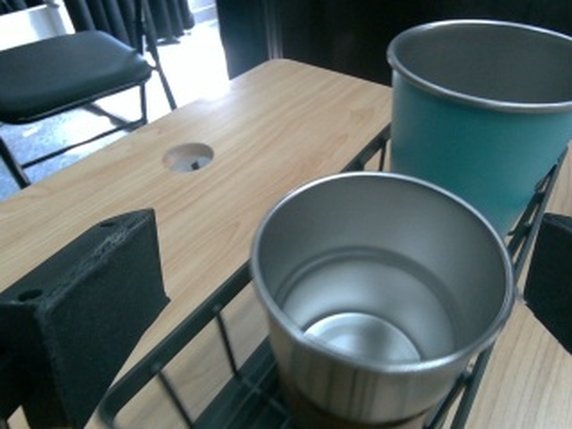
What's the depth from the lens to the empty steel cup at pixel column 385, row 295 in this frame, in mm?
175 mm.

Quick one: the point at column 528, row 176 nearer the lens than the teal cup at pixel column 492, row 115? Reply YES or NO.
NO.

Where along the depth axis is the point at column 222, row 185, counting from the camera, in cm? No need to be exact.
35 cm.

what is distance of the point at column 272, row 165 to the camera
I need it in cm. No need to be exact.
37 cm.

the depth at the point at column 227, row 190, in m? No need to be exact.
0.35 m.

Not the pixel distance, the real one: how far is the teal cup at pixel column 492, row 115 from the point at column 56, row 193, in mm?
358 mm.

